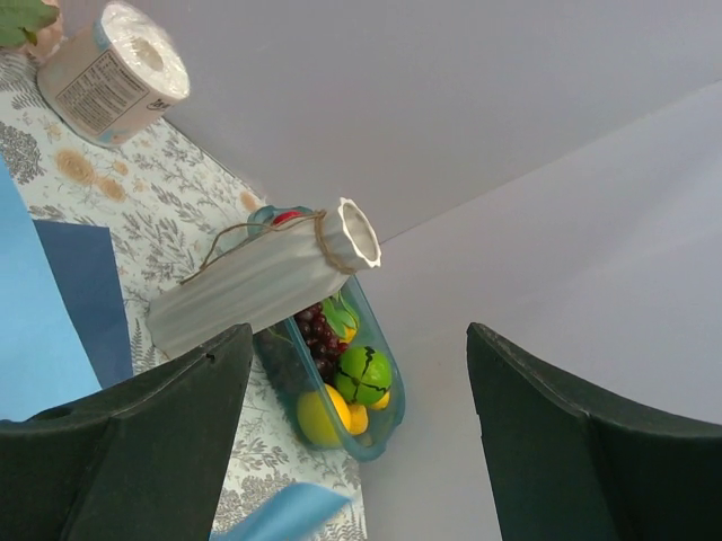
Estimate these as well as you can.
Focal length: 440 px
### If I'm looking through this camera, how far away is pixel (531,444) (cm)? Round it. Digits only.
9

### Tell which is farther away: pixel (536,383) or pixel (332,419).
pixel (332,419)

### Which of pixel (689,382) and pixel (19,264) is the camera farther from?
pixel (689,382)

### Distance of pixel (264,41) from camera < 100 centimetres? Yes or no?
Yes

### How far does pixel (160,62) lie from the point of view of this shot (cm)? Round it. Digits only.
47

